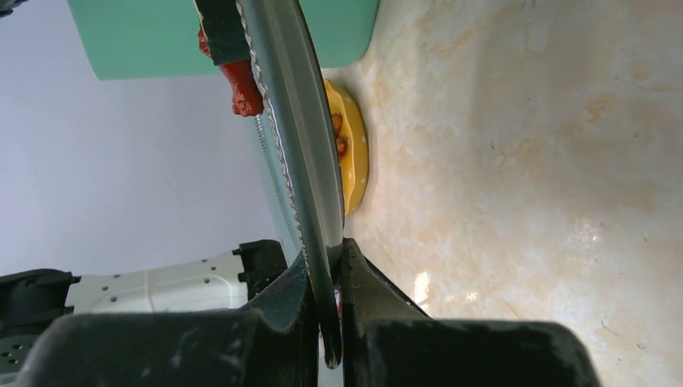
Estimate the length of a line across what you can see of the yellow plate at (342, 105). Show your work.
Physical span ~ 14.0 cm
Edge pixels: (342, 88), (360, 202)
Apparent span = sqrt((360 - 342)**2 + (202 - 88)**2) = 115 px
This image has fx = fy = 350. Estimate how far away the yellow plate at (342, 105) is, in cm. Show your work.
Depth = focal length * physical span / apparent span = 350 * 14.0 / 115 = 42.6 cm
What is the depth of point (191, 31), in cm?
28.5
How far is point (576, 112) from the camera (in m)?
0.187
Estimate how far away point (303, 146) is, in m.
0.086
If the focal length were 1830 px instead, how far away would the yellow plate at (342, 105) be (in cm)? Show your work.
Depth = focal length * physical span / apparent span = 1830 * 14.0 / 115 = 222.8 cm
